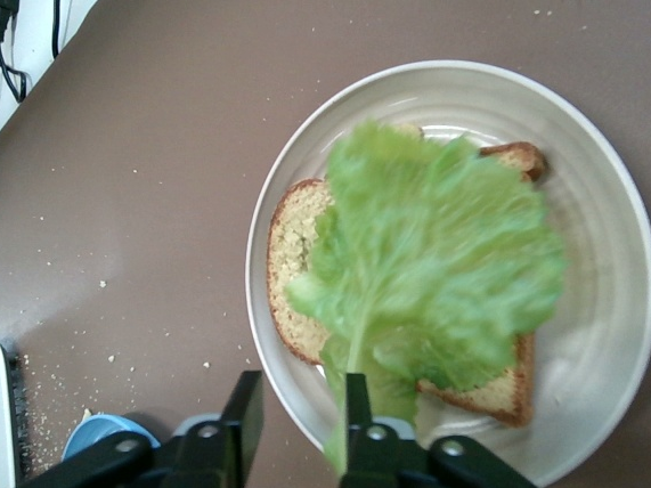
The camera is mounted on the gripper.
Q1. How much distance separates the camera from the spot at pixel (6,399)? Answer in inches.
A1. 20.7 inches

Q2. How much distance separates the camera from the spot at pixel (146,250)? Answer in inches.
A2. 15.4 inches

Q3. How much distance separates the camera from the spot at pixel (16,335)? Answer in inches.
A3. 22.2 inches

Q4. How much distance separates the camera from the spot at pixel (86,65)? Answer in inches.
A4. 18.8 inches

Q5. How much distance separates the camera from the spot at pixel (540,72)? Answer in inches.
A5. 7.8 inches

Q6. How much distance separates the camera from the spot at pixel (105,430)? Answer in inches.
A6. 15.3 inches

Q7. Estimate the camera's range to the spot at pixel (228,170). Answer in inches.
A7. 12.9 inches

